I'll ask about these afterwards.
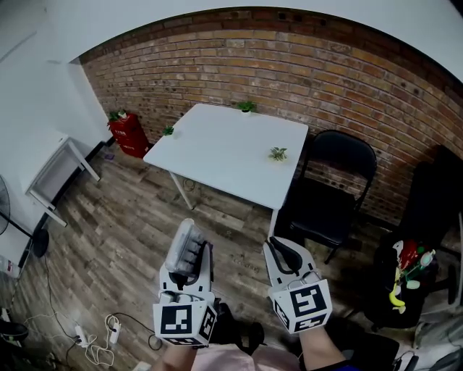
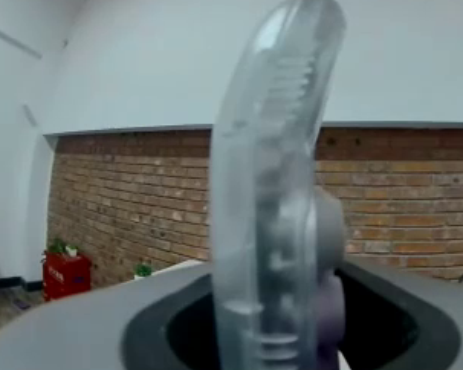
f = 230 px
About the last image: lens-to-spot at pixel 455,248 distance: 676 millimeters
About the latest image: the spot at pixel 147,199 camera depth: 1384 millimeters
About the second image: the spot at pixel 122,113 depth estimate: 1350 millimeters
